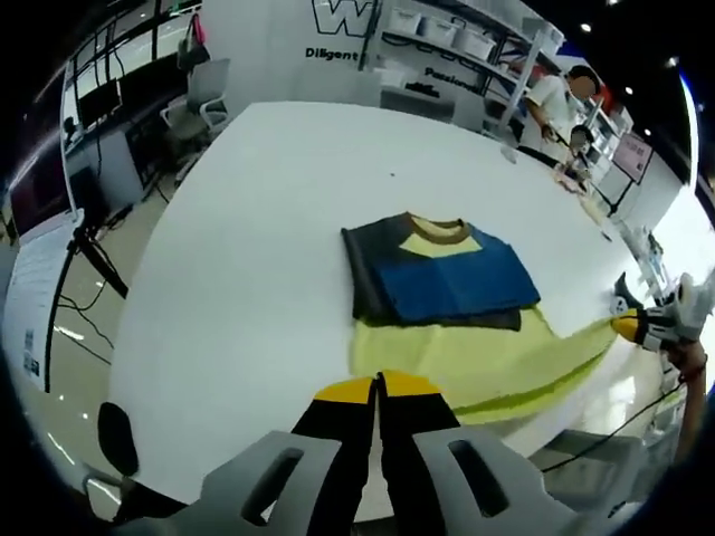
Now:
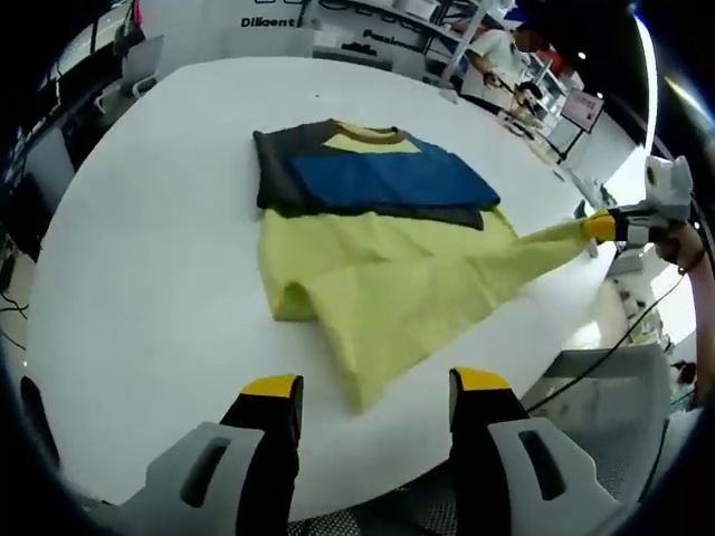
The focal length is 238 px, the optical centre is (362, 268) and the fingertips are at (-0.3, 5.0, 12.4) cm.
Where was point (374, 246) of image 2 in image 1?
[435, 354]
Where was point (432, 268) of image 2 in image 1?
[476, 377]
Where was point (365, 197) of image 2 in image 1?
[434, 309]
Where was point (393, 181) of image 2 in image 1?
[457, 289]
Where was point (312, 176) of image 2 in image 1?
[394, 289]
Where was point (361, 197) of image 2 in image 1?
[430, 310]
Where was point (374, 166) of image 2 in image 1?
[443, 274]
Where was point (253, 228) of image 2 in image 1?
[344, 333]
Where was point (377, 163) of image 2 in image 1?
[445, 269]
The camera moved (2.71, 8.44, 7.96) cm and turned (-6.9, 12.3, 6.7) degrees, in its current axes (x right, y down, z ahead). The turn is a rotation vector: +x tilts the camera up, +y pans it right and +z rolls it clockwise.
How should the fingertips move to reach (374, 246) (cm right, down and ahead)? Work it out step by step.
Match in image 1: (435, 354)
Lens distortion: too large to triangulate
Estimated depth ≈ 21.4 cm
Right of the camera = (x - centre x) · depth / focal length = (374 - 362) · 21.4 / 238 = 1.1 cm
Down from the camera = (y - centre y) · depth / focal length = (246 - 268) · 21.4 / 238 = -2.0 cm
Offset = (right, down, depth) - fingertips = (1.1, -2.0, 21.4) - (-0.3, 5.0, 12.4) = (1.4, -7.0, 9.0) cm
Between the fingers? no
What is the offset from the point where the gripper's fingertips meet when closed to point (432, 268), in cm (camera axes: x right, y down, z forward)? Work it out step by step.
Match in image 1: (476, 377)
Lens distortion: too large to triangulate
Estimated depth ≈ 21.4 cm
Right of the camera ≈ 6.5 cm
Down from the camera ≈ 0.1 cm
Offset = (right, down, depth) - fingertips = (6.5, 0.1, 21.4) - (-0.3, 5.0, 12.4) = (6.8, -4.9, 9.0) cm
Between the fingers? no
